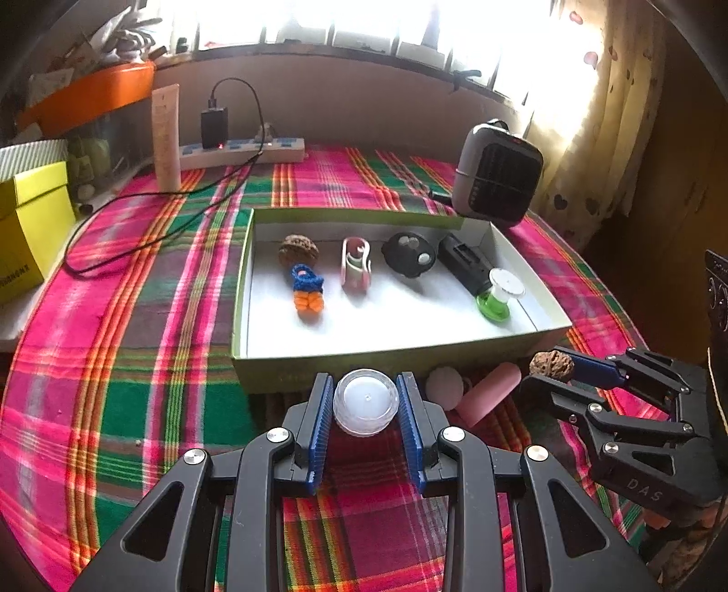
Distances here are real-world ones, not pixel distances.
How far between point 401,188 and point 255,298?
28.9 centimetres

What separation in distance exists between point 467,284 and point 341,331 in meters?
0.125

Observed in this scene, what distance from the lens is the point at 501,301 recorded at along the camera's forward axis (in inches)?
8.39

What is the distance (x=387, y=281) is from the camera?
22.8 cm

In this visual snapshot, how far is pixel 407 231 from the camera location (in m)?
0.261

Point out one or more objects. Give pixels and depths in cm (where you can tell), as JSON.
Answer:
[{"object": "pink roll", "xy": [489, 394], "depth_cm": 14.6}, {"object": "small clear round pot", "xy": [366, 402]}, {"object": "black stick", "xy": [463, 262], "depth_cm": 23.9}, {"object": "green box", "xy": [387, 359], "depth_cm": 14.2}, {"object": "pink clip", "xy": [356, 264], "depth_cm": 21.8}, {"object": "bright checked cloth", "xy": [136, 318], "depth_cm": 15.8}]

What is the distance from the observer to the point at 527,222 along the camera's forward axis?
16.38 inches

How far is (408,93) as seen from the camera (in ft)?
1.574

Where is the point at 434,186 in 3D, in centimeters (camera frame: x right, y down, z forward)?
(11.6, -20.2, 42.1)

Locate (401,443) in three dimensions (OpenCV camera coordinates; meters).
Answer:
(0.021, 0.074, 0.142)

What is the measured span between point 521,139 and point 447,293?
253 mm

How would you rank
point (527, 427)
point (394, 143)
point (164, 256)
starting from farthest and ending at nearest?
point (394, 143)
point (164, 256)
point (527, 427)

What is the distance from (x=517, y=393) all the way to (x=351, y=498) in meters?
0.136

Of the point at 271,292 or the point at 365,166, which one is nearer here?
the point at 271,292

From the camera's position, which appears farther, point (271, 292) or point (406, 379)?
point (271, 292)

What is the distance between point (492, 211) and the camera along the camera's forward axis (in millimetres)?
333

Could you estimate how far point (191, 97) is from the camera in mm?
358

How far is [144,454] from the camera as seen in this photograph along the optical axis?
10.2 centimetres
